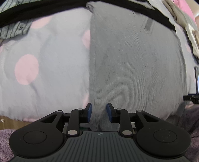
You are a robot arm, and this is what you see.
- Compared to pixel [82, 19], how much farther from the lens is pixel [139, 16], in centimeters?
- 4.2 centimetres
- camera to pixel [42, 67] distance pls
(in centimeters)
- 16.6 centimetres
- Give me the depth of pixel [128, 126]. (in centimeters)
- 6.7 centimetres
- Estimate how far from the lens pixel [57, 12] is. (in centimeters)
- 18.6 centimetres
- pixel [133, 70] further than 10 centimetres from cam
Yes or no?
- yes
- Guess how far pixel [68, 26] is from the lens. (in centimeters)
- 18.8 centimetres
